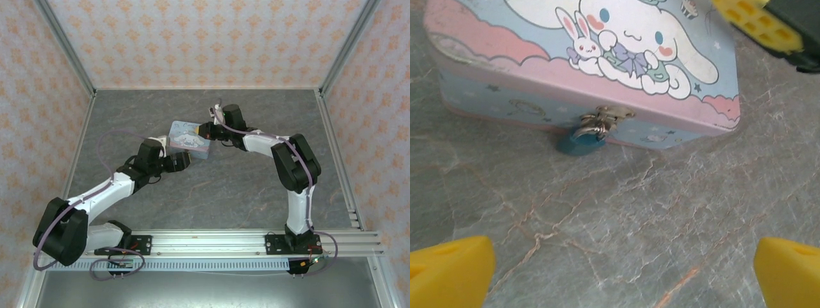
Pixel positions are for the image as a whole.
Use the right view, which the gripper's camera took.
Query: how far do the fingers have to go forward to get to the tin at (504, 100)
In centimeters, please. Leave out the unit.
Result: 7
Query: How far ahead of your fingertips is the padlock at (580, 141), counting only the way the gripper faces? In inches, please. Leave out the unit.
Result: 3
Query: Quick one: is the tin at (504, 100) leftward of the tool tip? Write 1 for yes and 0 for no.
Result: 1
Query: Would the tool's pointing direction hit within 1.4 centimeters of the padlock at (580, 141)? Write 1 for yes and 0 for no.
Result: 0
